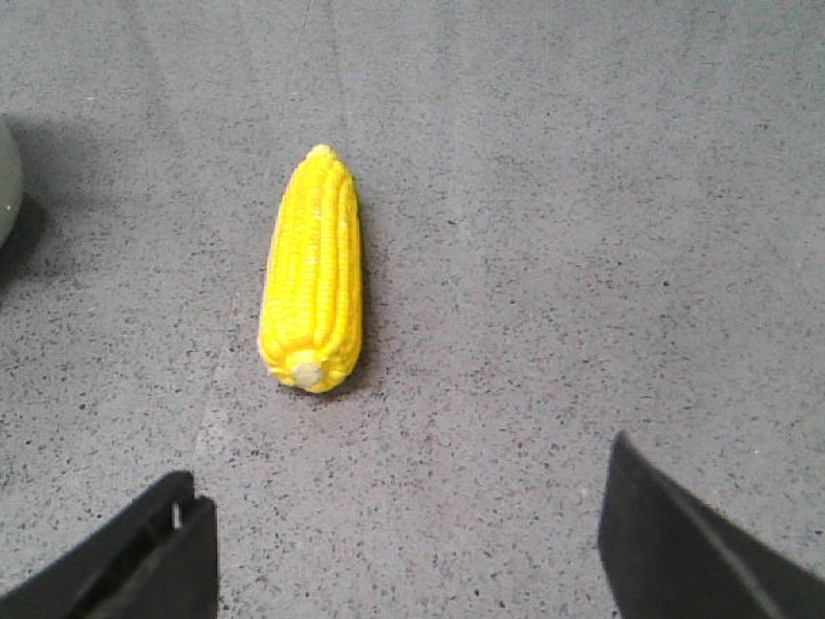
**Along the direction of approach, how far does the bright yellow corn cob seen at x=311, y=325 lie ahead of the tips? Answer in centimeters. Roughly is fine.**
20

**Is the bright yellow corn cob seen at x=311, y=325 to the gripper's left or to its right?**
left

